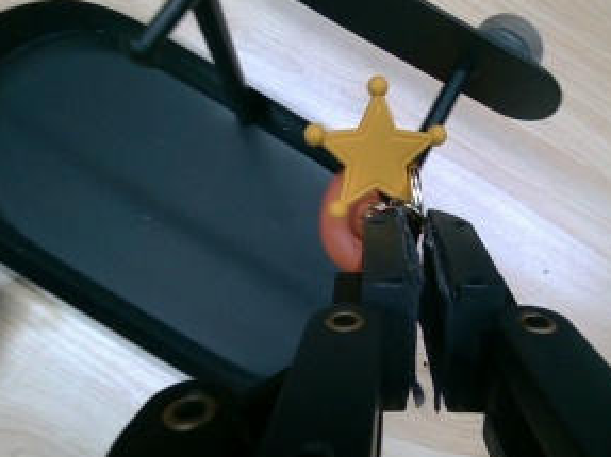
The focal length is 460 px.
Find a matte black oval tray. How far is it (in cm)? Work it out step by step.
Position in the image: (103, 177)
Endpoints: (63, 296), (205, 61)
Size in pixels = sqrt((205 - 63)**2 + (296 - 61)**2) = 275 px
True size ~ 16.4 cm
Distance from the camera = focal length * true size / size in pixels = 460 * 16.4 / 275 = 27.4 cm
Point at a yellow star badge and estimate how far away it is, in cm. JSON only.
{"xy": [375, 149], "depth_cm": 12.3}
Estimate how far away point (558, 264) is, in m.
0.305
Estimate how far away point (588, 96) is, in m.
0.323
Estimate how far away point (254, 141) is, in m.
0.289
